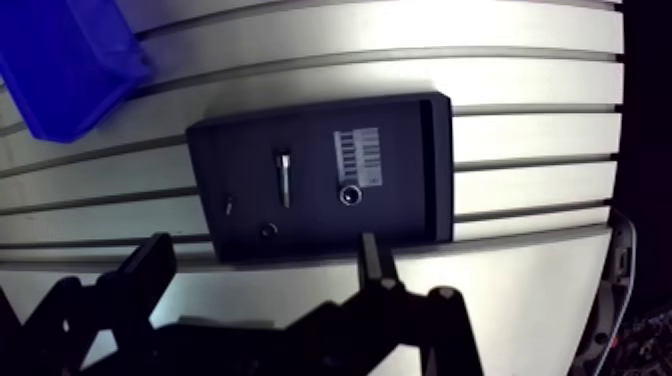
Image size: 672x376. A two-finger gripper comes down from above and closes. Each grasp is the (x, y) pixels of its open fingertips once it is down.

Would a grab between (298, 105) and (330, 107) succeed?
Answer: No

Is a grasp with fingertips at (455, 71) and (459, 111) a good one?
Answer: No

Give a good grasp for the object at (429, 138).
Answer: [[312, 90], [316, 122]]

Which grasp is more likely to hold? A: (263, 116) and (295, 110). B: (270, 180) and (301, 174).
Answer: B

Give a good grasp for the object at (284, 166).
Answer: [[269, 176], [301, 172]]

